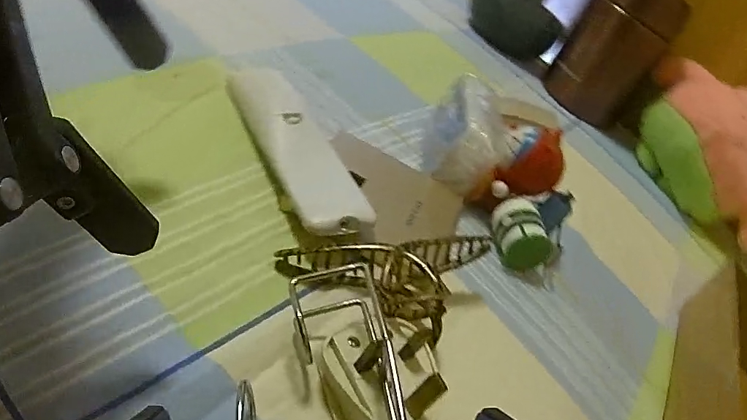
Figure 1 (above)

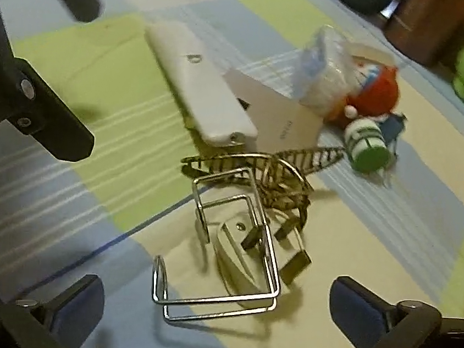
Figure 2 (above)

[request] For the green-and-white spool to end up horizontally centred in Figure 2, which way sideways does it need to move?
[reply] Left
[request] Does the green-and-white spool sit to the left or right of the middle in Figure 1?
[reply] Right
